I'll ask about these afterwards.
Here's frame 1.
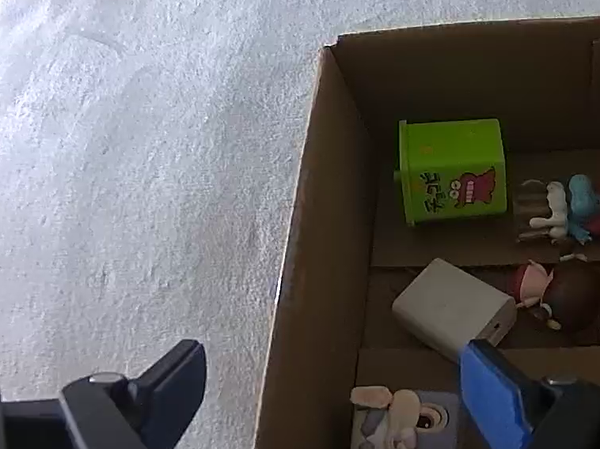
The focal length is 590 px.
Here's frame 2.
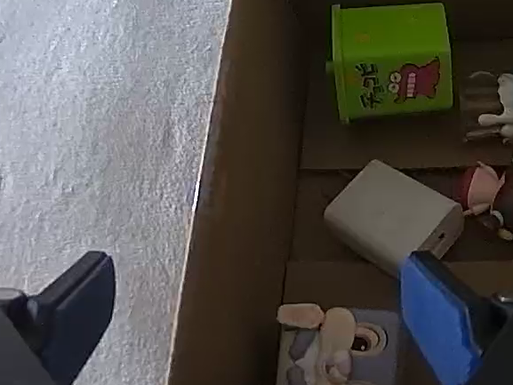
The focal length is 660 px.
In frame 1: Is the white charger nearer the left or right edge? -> right
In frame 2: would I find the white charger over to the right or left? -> right
